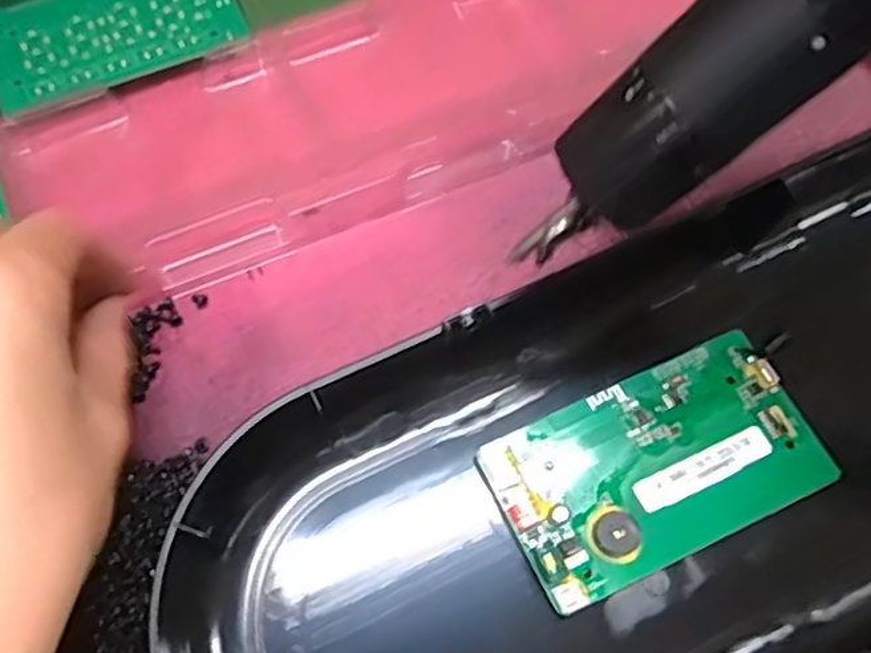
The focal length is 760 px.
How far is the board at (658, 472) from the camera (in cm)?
25.7
